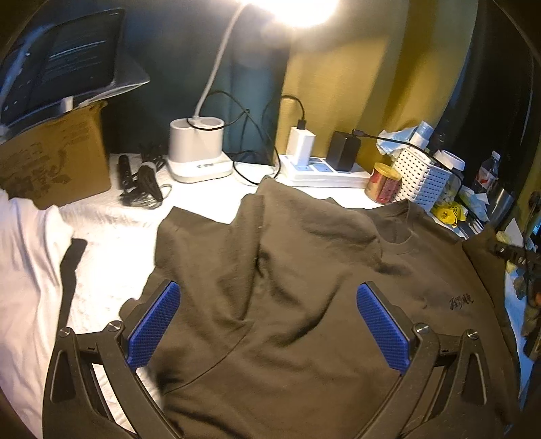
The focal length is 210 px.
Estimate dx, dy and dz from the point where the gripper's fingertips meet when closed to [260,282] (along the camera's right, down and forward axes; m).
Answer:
(-0.007, 0.018, 0.049)

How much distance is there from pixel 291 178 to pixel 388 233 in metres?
0.174

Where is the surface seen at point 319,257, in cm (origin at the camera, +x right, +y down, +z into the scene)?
(5.3, 3.6, 21.1)

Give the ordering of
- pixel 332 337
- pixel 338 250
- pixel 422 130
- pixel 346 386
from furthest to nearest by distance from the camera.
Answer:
pixel 422 130, pixel 338 250, pixel 332 337, pixel 346 386

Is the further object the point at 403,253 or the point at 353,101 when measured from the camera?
the point at 353,101

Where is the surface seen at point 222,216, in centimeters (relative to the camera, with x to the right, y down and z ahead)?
(-5.6, -0.8, 24.8)

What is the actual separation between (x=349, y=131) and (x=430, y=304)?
12.58 inches

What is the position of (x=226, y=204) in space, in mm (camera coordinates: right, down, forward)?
(-56, -26, 268)

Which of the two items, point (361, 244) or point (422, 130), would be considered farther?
point (422, 130)

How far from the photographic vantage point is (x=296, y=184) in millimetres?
333

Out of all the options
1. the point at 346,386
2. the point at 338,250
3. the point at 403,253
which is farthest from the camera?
the point at 403,253

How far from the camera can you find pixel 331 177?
1.132ft

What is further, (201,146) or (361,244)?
(201,146)

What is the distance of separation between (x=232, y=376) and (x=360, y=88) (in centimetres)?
41.0

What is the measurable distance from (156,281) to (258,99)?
0.999 ft

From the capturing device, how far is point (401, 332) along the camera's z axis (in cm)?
6.2

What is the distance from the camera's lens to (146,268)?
0.561 feet

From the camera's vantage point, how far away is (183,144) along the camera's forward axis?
0.936 ft

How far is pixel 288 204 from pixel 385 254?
0.464 feet

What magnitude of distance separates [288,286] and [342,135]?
279 mm

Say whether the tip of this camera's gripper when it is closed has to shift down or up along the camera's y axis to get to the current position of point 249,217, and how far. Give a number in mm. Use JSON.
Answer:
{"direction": "up", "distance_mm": 40}

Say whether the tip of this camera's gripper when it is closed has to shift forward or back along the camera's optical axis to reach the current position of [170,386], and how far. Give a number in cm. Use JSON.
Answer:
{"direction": "back", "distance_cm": 3.6}

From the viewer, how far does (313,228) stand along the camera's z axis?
0.227m

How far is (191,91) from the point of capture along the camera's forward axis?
26.1 cm

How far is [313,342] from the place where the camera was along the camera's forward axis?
15.0 cm

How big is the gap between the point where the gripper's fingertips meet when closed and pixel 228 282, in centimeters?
5.2

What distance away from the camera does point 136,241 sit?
189 millimetres
